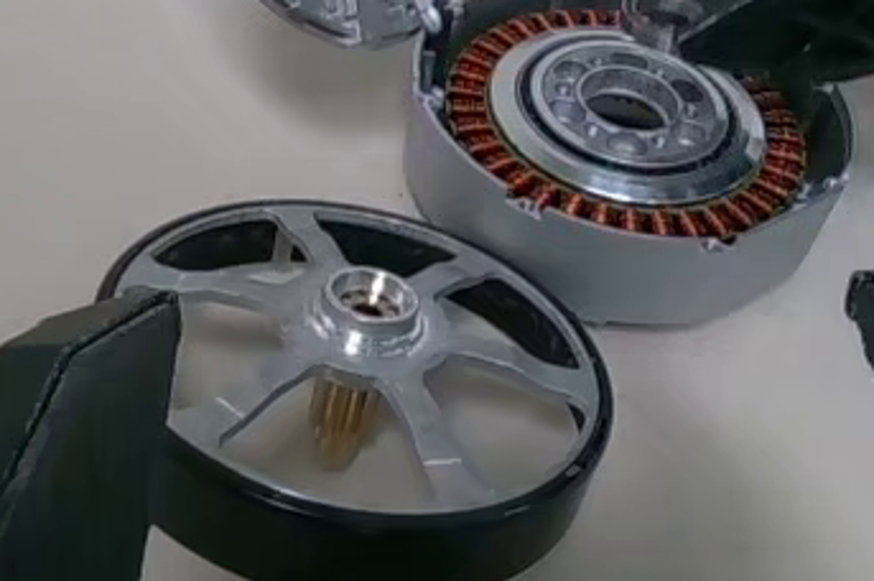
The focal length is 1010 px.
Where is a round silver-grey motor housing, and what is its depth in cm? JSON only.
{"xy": [615, 271], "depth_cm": 17.4}
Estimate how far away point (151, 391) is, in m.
0.094
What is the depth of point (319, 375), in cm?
14.1
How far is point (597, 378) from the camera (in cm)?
15.6
